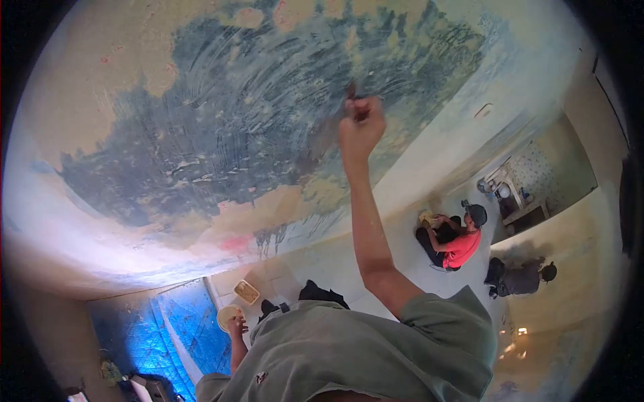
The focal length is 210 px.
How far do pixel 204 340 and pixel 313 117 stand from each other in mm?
1533

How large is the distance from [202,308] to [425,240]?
1.941 metres

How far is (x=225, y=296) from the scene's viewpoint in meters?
1.255

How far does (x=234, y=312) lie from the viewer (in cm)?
106.7

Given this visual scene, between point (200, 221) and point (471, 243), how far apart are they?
1.878 meters

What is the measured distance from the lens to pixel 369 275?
1.283 ft

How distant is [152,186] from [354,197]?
39.3cm

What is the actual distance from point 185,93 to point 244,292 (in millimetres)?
1360

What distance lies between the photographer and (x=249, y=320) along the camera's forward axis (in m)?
1.090

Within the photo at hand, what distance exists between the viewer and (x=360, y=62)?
0.807 ft

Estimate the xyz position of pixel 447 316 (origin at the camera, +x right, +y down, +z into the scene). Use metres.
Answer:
(0.169, 0.147, 0.205)

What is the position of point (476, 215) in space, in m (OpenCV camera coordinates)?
(1.292, 0.082, 1.340)

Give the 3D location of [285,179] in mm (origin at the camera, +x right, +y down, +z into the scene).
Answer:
(-83, -64, 499)

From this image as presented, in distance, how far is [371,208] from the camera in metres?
0.361

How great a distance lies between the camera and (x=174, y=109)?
198 millimetres

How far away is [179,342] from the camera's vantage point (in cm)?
97.8

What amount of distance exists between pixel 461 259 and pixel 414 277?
517mm

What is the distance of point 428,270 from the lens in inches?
68.37
